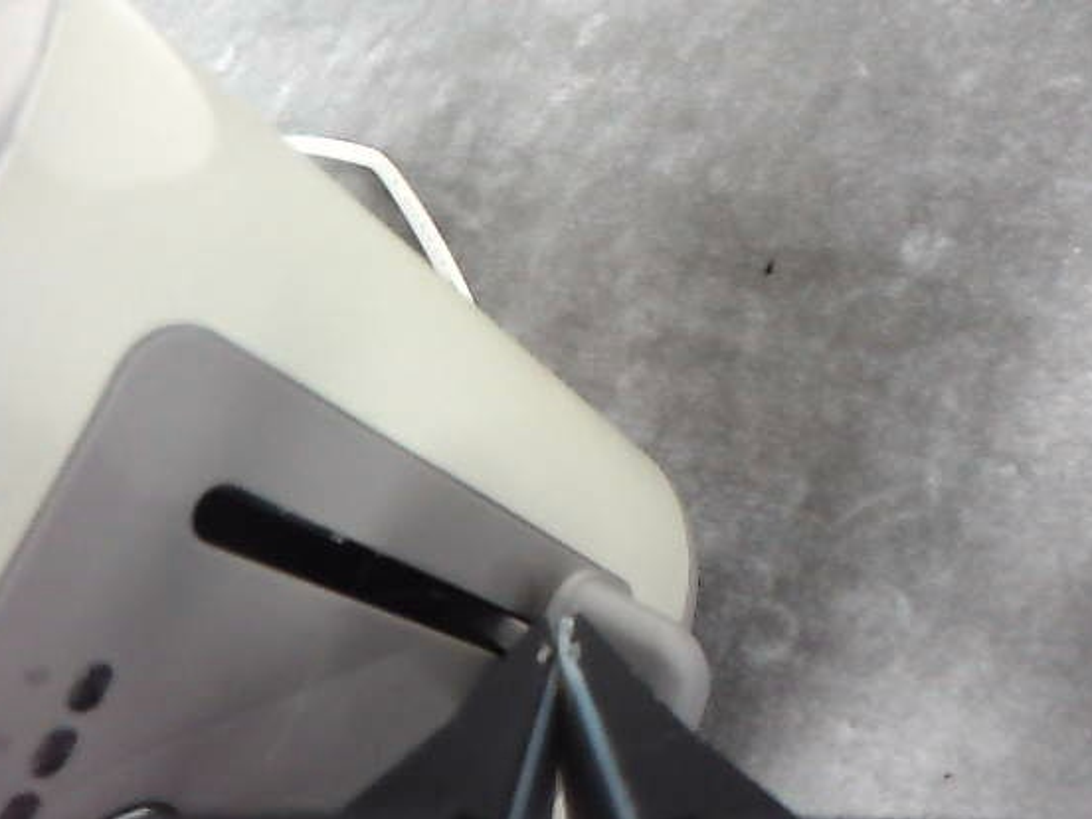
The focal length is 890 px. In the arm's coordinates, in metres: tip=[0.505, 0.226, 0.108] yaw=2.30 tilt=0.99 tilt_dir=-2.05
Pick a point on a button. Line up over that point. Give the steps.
Button: pixel (647, 643)
Where the gripper would land: (758, 797)
Offset right in the picture ≈ 0.004 m
Offset up in the picture ≈ 0.013 m
Picture right, in the arm's axes = (cos(yaw), sin(yaw)) = (cos(2.30), sin(2.30)) = (-0.666, 0.746)
Picture up, in the arm's axes = (-sin(yaw), cos(yaw)) = (-0.746, -0.666)
Move = offset right × picture right + offset up × picture up = 0.004 × (-0.666, 0.746) + 0.013 × (-0.746, -0.666) = (-0.012, -0.006) m
Target = tip + move = (0.505, 0.226) + (-0.012, -0.006) = (0.493, 0.220) m
Distance to move = √((-0.012)² + (-0.006)²) = 0.013 m
Lined up before moving (within 0.02 m)? 0.013 < 0.02, so yes
